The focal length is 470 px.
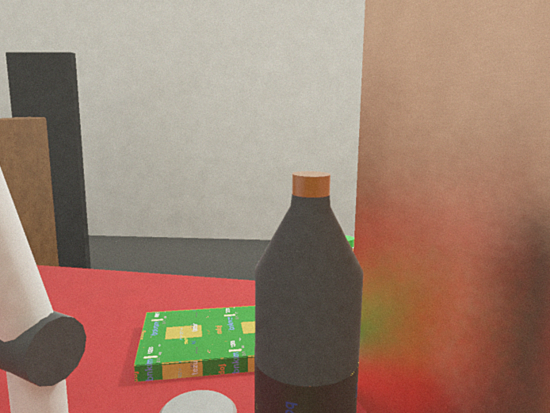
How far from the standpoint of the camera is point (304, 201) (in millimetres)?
358

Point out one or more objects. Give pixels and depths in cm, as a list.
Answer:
- bottle (307, 323): 34.6 cm
- book (196, 343): 68.6 cm

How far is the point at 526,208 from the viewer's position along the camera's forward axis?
12.58 inches

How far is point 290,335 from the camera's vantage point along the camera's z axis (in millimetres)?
351

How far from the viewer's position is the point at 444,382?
0.42 metres

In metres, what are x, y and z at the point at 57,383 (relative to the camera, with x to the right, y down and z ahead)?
(-0.201, 0.163, 0.442)

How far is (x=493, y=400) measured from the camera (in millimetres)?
360

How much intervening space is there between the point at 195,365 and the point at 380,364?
25.5cm

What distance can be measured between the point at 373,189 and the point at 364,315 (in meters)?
0.16

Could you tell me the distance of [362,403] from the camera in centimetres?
58.1

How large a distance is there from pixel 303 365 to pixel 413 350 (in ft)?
0.53

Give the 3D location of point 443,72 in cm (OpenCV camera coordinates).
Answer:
(14.4, -11.4, 39.8)

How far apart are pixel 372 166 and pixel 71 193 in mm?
2505

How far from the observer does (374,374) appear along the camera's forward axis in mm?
547

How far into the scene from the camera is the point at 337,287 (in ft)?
1.13
